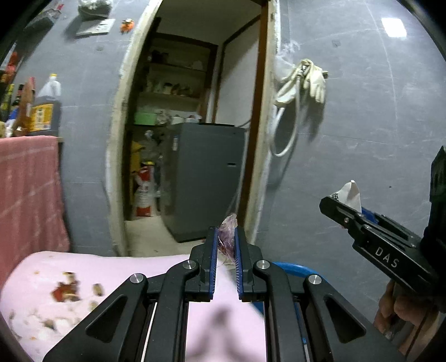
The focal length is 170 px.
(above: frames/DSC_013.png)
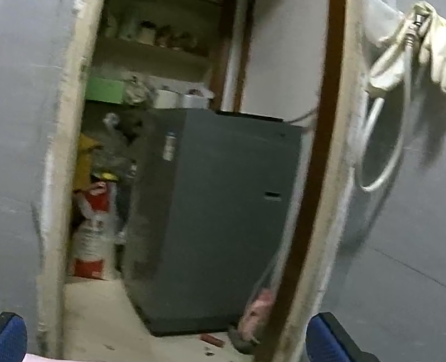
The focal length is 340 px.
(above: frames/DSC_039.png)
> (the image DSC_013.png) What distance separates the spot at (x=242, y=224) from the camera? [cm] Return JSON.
{"estimate_cm": 100.4}
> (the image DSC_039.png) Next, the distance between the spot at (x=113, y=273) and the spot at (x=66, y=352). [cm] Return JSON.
{"estimate_cm": 65.1}
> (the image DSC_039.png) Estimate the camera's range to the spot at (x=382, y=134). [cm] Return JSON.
{"estimate_cm": 90.5}
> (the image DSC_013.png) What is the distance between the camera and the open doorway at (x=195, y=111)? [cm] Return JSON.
{"estimate_cm": 187.0}
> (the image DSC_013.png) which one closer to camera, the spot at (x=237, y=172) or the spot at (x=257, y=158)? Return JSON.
{"estimate": "spot at (x=257, y=158)"}
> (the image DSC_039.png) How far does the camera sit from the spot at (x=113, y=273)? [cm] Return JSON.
{"estimate_cm": 159.7}
